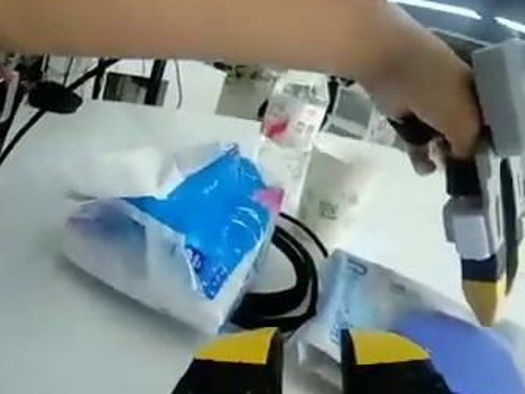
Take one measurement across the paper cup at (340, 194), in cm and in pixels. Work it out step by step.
True span ≈ 5.6 cm
Opposite edges: (305, 183), (364, 202)
Span in pixels = √((364 − 305)² + (202 − 183)²) = 62 px
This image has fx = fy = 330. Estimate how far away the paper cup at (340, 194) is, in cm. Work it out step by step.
Depth = focal length × true span / span in pixels = 330 × 5.6 / 62 = 29.8 cm
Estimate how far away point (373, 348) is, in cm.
9.2
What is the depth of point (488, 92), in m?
0.151
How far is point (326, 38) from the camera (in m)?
0.161
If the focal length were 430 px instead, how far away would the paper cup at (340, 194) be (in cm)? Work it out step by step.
Depth = focal length × true span / span in pixels = 430 × 5.6 / 62 = 38.8 cm
